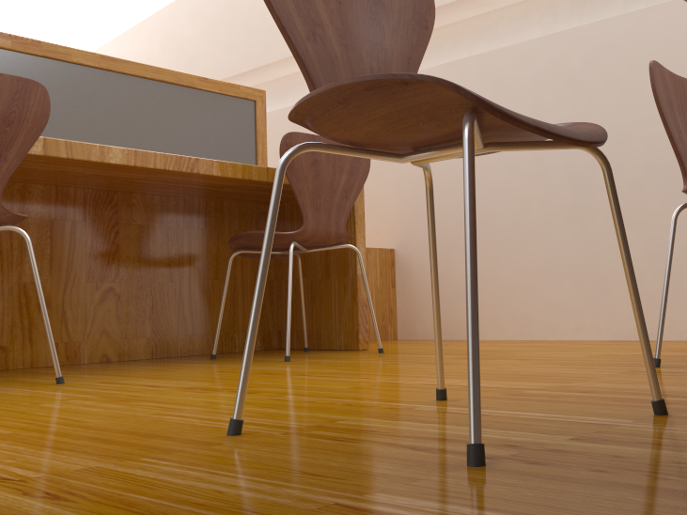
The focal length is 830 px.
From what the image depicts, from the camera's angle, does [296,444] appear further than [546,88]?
No

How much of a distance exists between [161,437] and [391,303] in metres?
2.79

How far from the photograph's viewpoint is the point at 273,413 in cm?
122

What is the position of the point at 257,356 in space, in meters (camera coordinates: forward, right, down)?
(2.76, -0.28, 0.33)

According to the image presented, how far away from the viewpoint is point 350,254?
116 inches

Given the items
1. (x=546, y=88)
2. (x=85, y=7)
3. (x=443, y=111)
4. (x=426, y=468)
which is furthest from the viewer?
(x=85, y=7)

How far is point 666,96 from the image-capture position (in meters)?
1.88

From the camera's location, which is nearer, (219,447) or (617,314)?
(219,447)

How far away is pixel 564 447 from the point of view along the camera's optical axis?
0.84 m

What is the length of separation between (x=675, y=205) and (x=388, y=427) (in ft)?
7.24

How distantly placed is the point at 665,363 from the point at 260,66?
316cm

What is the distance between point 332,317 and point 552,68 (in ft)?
4.32

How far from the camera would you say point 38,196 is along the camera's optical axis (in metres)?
2.60

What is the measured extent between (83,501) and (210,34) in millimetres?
4467

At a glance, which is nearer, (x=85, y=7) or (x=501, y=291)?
(x=501, y=291)

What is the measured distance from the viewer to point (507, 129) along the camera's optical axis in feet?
3.24

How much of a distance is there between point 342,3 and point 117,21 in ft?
16.5

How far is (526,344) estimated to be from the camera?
9.74ft

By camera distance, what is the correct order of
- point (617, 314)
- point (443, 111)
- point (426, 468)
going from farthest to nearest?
point (617, 314) → point (443, 111) → point (426, 468)

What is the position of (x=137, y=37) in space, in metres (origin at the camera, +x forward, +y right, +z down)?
(5.40, -1.31, -1.41)

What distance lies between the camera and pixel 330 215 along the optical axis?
264 centimetres

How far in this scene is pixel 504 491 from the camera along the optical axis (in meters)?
0.66

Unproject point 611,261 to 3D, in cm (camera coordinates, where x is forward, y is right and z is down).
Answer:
(306, 100, 2)
